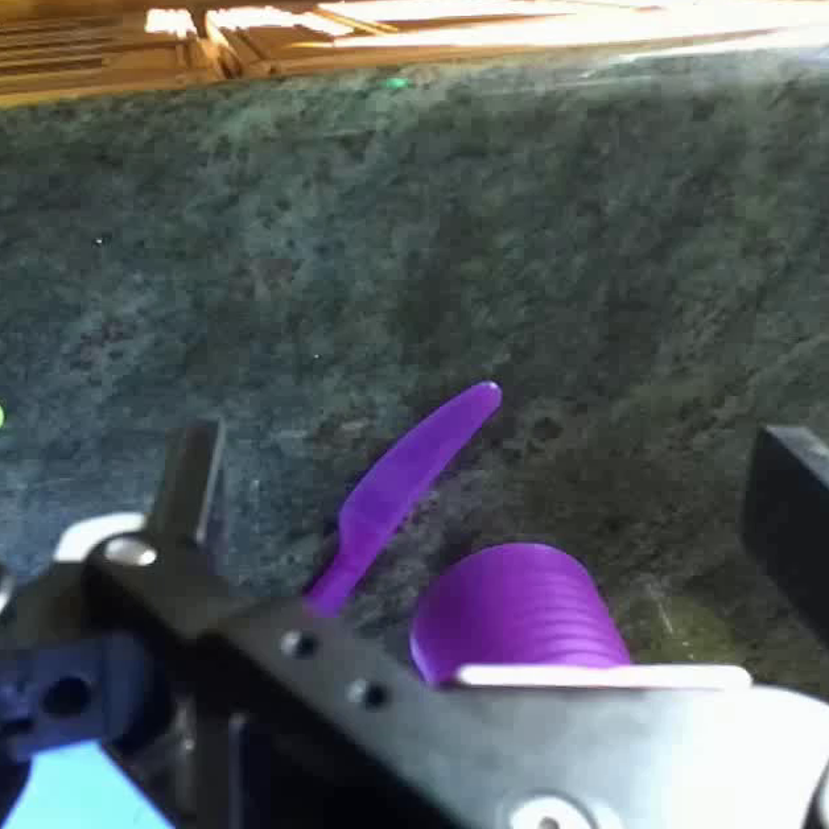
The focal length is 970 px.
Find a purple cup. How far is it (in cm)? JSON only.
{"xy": [511, 609], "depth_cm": 33.6}
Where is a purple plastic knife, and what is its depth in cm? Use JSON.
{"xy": [376, 507], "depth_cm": 34.9}
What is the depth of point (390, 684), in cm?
8.7
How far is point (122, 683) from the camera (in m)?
0.115
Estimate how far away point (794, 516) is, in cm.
14.4
